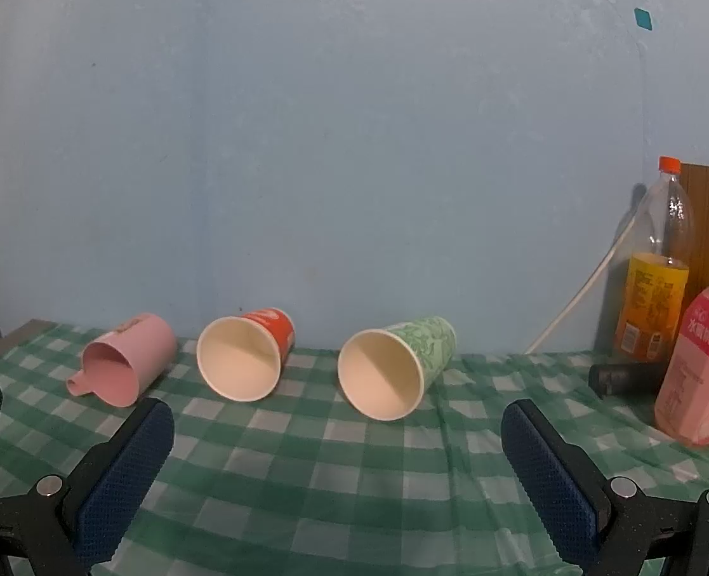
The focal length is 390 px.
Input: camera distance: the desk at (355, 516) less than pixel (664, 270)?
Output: yes
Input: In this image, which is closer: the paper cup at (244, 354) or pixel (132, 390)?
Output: Looks like pixel (132, 390).
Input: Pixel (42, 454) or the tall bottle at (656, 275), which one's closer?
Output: Pixel (42, 454) is nearer the lens.
